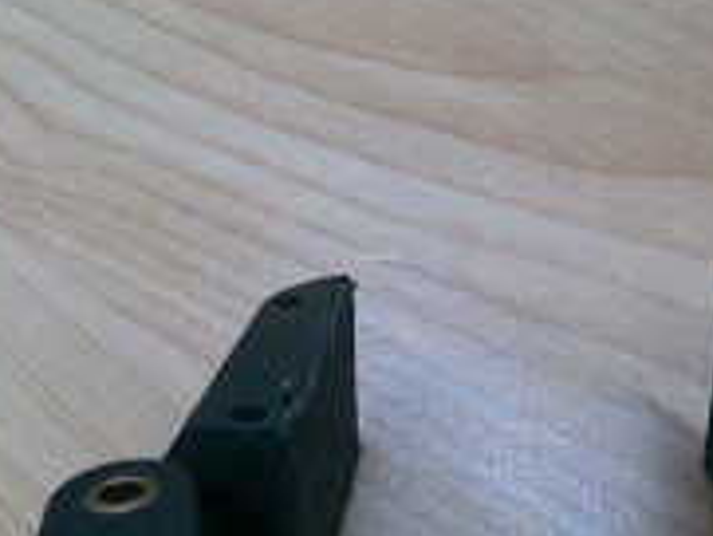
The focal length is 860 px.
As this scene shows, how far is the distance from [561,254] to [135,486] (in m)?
0.076

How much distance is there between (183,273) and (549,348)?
5.4 centimetres

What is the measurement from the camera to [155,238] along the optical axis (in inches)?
5.26

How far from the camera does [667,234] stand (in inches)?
4.94

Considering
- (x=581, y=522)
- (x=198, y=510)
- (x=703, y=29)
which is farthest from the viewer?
(x=703, y=29)

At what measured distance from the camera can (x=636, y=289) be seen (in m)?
0.119

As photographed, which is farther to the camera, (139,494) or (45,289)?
(45,289)

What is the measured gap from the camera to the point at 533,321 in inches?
4.64

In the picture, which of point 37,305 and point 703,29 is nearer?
point 37,305

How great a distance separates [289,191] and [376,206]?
1.4cm

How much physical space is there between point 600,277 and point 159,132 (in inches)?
3.00

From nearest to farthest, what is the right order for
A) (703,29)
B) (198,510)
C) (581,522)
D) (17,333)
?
(198,510)
(581,522)
(17,333)
(703,29)

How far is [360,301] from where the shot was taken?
0.403ft

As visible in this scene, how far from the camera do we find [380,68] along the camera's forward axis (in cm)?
15.5

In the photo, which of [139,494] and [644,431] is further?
[644,431]

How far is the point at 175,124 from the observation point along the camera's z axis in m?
0.149

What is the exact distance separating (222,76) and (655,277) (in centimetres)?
8.3

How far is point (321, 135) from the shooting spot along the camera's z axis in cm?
14.5

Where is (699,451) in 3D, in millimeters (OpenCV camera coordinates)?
(44, 23, 103)

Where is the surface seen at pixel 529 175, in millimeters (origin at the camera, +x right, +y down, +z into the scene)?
(28, -15, 135)

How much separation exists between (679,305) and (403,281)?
1.56 inches

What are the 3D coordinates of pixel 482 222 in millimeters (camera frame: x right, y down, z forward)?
(20, -7, 130)

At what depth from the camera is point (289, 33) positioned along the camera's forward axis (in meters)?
0.163
